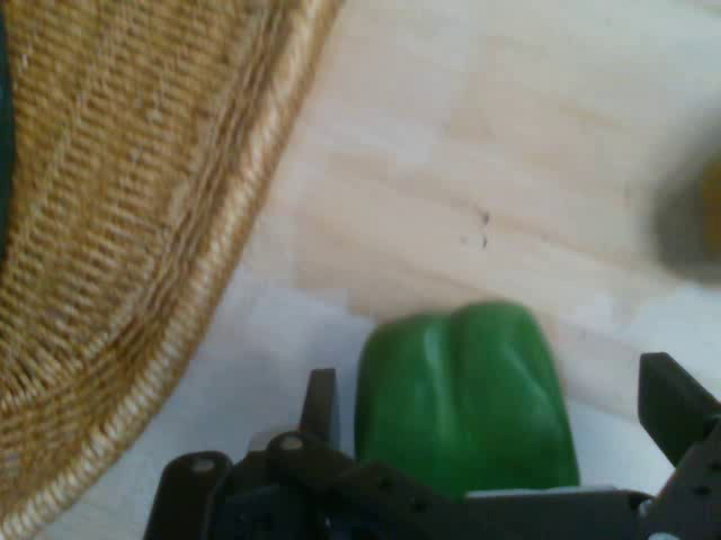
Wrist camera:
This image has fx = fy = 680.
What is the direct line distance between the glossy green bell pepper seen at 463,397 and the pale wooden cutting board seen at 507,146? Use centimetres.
roughly 9.4 centimetres
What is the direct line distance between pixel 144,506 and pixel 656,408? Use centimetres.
roughly 17.3 centimetres
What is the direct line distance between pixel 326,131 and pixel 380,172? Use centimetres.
roughly 2.5 centimetres
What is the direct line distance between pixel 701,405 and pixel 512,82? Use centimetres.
roughly 14.0 centimetres
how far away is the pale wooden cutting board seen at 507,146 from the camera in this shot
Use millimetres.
roughly 242 millimetres
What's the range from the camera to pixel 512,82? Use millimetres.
roughly 244 millimetres
